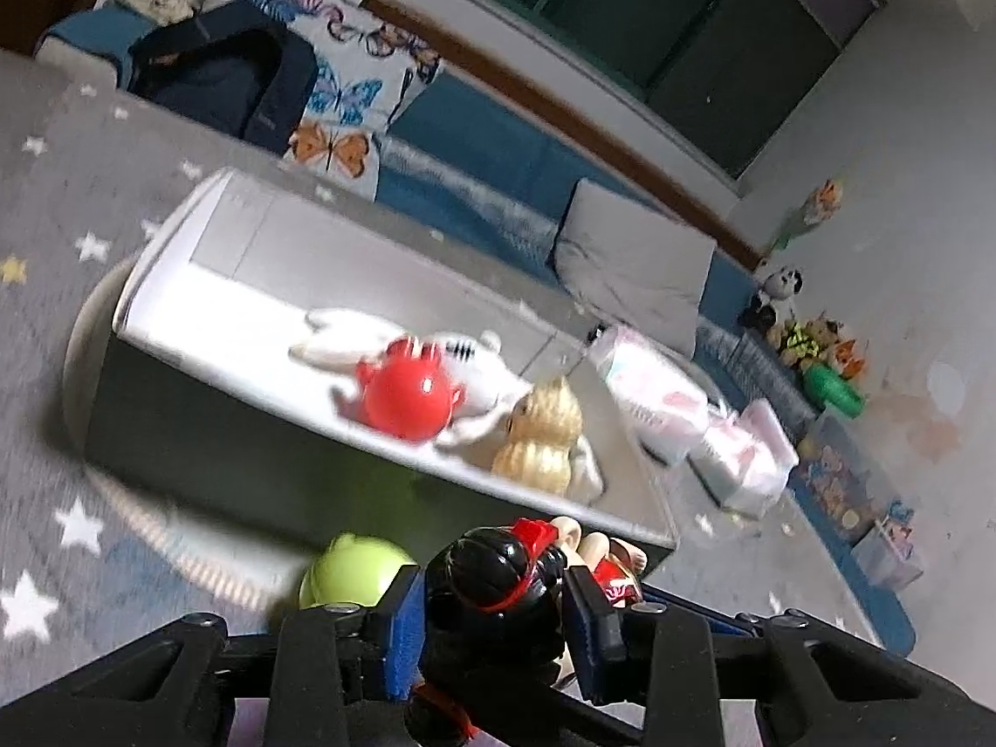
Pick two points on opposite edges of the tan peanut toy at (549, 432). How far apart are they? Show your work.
Actual span ≈ 4.2 cm
Opposite edges: (510, 419), (578, 442)
Span in the image = √((578 - 510)² + (442 - 419)²) = 72 px
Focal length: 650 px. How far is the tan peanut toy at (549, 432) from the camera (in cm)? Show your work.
Distance = focal length × actual span / span in the image = 650 × 4.2 / 72 = 37.9 cm
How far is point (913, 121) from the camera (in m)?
2.192
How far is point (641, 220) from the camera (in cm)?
209.5
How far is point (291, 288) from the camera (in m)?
0.395
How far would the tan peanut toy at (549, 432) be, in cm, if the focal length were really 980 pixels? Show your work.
Distance = focal length × actual span / span in the image = 980 × 4.2 / 72 = 57.2 cm
